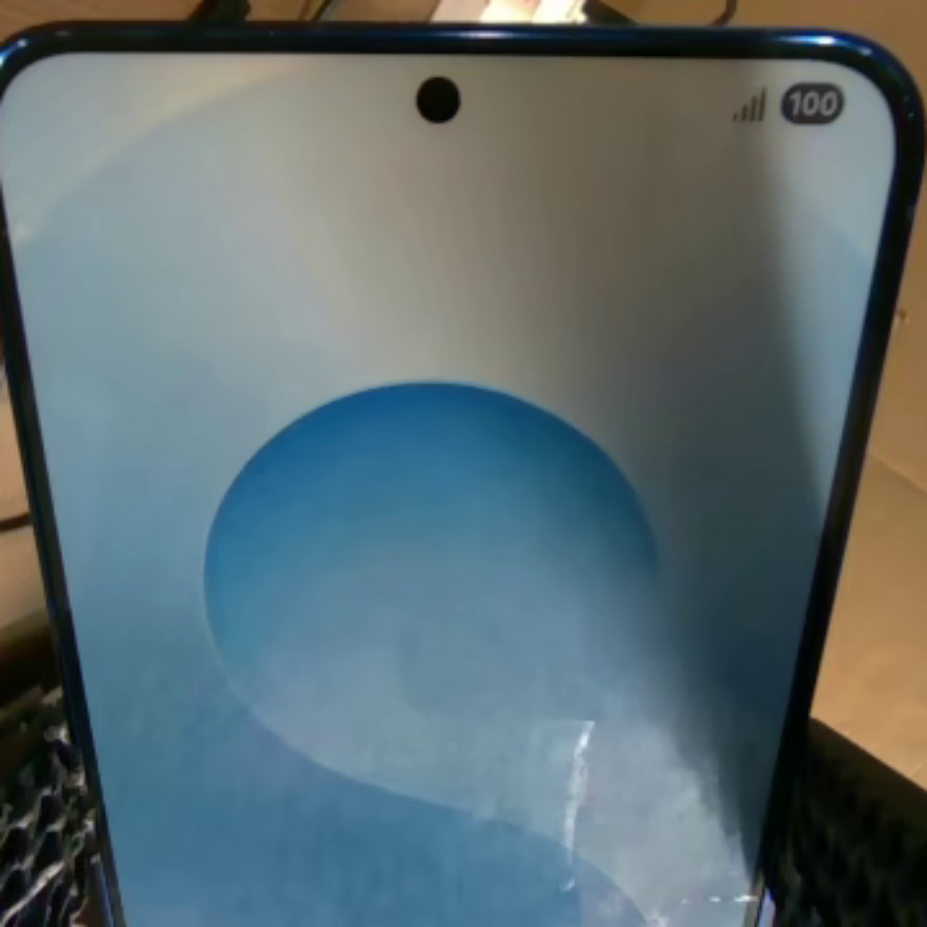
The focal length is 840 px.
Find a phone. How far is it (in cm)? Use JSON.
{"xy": [444, 281], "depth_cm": 7.1}
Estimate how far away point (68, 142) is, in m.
0.067
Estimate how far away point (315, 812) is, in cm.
9.0
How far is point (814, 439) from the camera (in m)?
0.074
